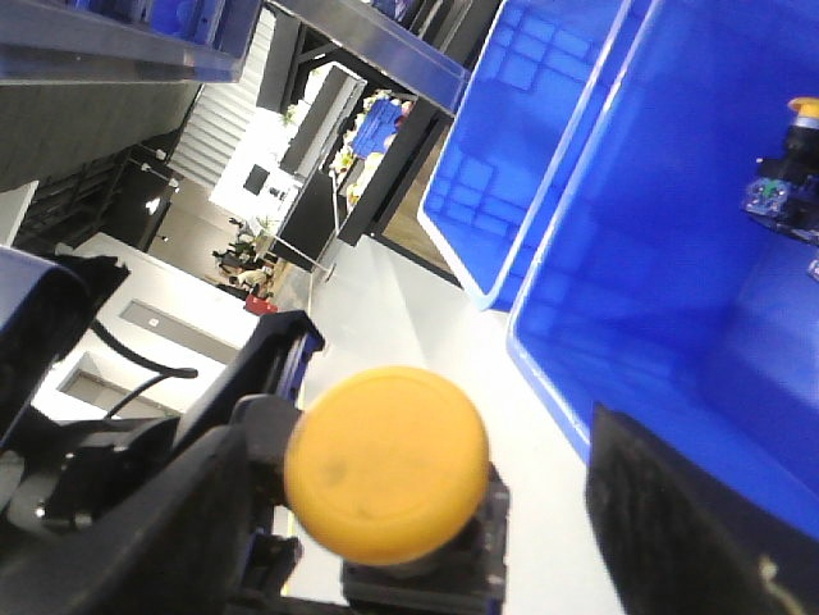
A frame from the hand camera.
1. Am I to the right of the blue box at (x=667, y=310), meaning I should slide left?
no
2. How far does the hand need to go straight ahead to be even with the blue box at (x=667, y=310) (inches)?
13.8
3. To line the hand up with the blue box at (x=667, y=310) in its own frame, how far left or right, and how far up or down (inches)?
right 7.6 / down 4.4
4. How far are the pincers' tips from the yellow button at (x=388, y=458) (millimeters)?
6
